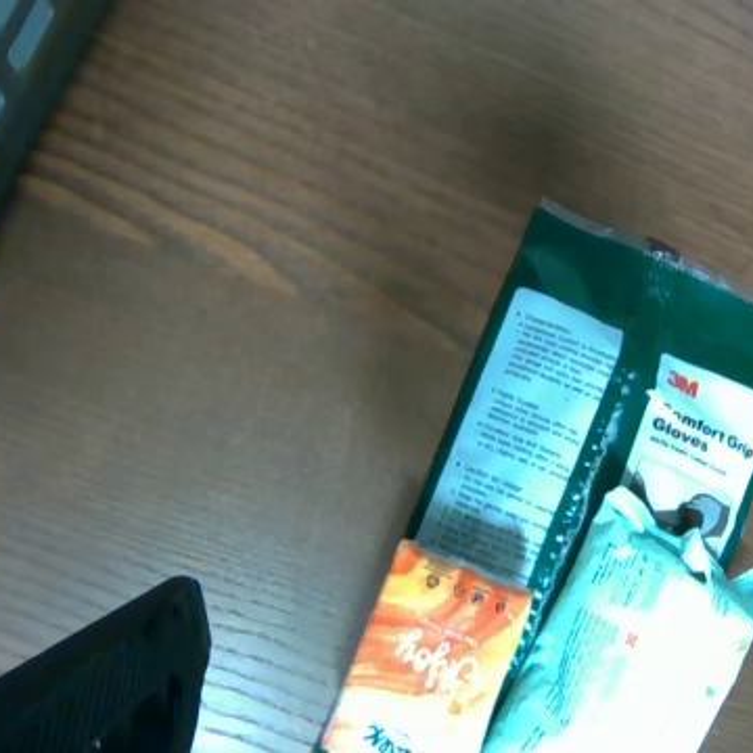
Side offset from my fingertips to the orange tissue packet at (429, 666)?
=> I'd say 16 mm left.
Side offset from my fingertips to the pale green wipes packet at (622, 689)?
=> I'd say 52 mm right.
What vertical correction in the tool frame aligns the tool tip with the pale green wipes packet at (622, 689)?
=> 137 mm down in the wrist view.
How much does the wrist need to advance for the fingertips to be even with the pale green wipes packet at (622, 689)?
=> About 100 mm.
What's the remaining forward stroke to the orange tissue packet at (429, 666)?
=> About 94 mm.
